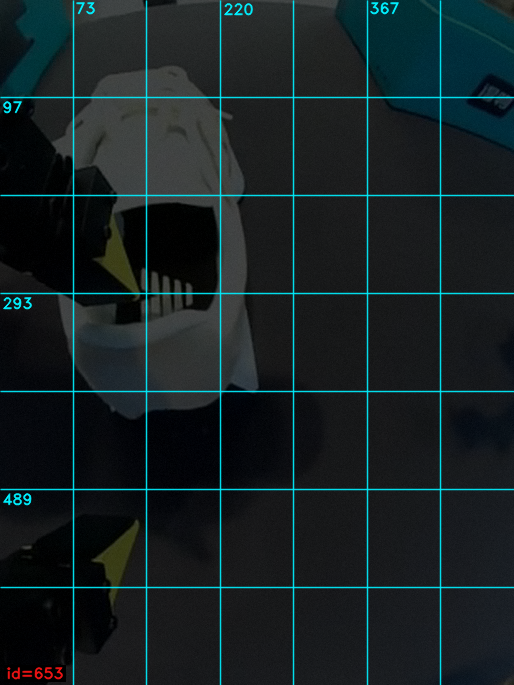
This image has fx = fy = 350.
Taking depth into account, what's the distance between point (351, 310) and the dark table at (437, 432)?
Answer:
roughly 10.8 cm
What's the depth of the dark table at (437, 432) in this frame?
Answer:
roughly 22.3 cm
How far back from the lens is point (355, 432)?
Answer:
roughly 21.9 cm
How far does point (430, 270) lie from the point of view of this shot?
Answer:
roughly 25.2 cm
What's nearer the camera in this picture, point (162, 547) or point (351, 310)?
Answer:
point (162, 547)
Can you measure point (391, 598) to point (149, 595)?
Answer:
roughly 17.9 cm
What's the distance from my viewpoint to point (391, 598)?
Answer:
roughly 19.2 cm
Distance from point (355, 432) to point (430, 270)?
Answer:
roughly 14.5 cm
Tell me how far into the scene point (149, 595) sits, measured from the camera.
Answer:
roughly 18.2 cm
